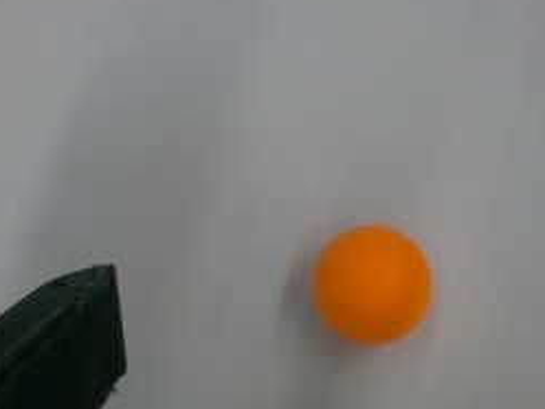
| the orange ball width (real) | 4 cm |
